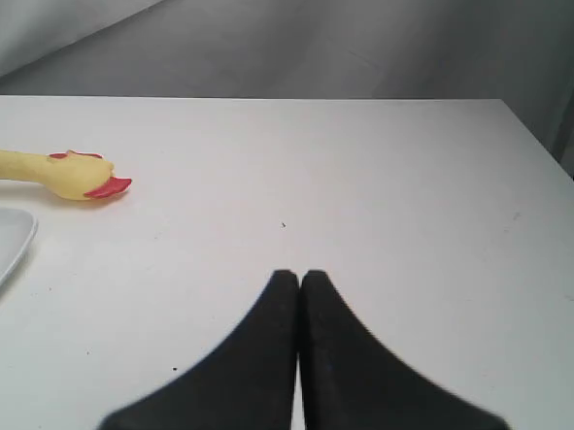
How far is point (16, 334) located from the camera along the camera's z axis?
1.087 feet

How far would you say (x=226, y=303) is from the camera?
35.4 centimetres

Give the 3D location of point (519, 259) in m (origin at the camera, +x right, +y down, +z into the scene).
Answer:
(0.189, 0.036, 0.392)

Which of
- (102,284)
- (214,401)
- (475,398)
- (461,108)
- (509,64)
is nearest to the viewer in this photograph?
(214,401)

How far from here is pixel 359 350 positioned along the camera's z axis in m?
0.079

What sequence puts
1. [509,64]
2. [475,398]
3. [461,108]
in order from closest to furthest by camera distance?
[475,398] < [461,108] < [509,64]

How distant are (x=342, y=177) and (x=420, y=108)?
0.211m

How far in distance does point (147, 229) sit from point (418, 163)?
0.948 ft

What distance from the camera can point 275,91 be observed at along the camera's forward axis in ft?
2.921

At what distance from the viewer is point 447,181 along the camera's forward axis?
488mm

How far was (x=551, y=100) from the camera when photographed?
0.818 meters

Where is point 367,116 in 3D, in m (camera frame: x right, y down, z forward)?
(0.104, -0.127, 0.611)

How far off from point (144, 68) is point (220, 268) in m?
0.615

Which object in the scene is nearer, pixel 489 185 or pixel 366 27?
pixel 489 185

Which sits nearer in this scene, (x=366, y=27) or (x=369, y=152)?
(x=369, y=152)

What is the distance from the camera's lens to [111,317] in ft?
1.124

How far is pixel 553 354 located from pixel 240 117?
0.429m

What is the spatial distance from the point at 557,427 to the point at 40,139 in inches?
22.02

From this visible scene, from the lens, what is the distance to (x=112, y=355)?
1.041 feet

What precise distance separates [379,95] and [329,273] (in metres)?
0.573

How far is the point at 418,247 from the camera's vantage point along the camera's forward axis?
1.327ft

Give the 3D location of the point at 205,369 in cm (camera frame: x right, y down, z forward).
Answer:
(-1.2, 2.3, 7.2)

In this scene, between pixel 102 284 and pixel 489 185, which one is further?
pixel 489 185
